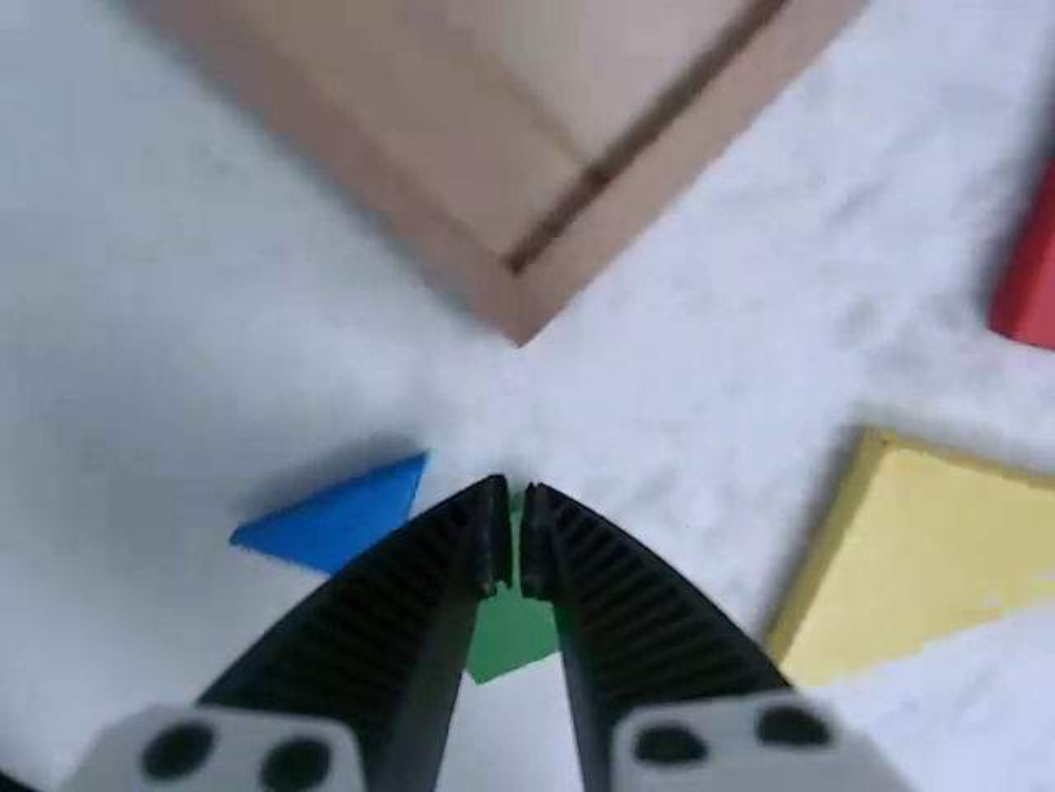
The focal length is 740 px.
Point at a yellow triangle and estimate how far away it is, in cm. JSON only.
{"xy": [935, 543], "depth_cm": 14.9}
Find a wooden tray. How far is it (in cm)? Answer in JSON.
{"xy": [518, 132], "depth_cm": 13.0}
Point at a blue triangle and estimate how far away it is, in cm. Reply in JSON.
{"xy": [342, 520], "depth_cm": 15.0}
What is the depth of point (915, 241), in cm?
13.7
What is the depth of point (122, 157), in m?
0.134
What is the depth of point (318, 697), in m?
0.082
